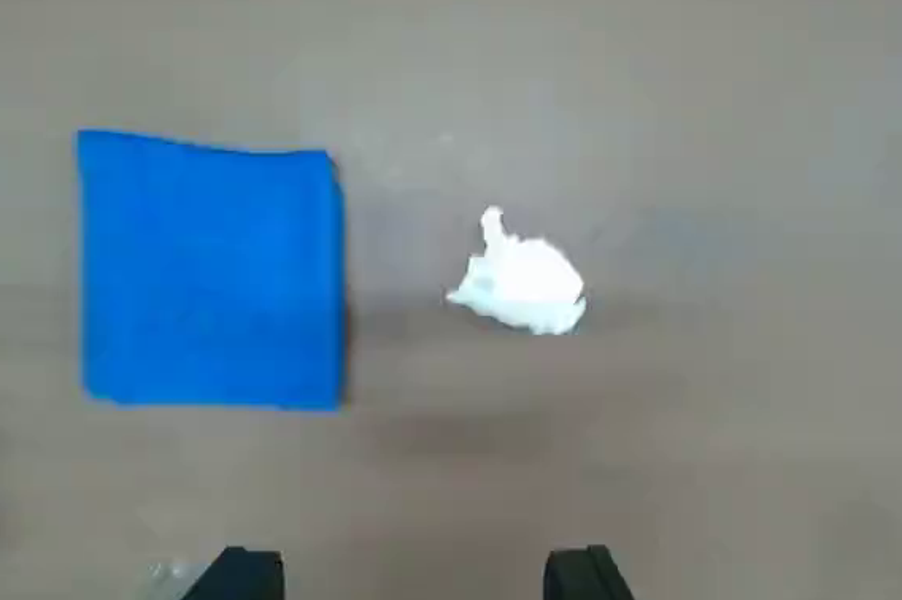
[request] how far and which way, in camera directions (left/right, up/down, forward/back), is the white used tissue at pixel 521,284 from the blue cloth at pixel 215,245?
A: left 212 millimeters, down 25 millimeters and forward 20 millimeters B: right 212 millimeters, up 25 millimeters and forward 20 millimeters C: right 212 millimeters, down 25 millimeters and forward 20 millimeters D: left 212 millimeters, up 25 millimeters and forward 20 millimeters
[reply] C
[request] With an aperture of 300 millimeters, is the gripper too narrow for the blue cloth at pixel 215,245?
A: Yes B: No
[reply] B
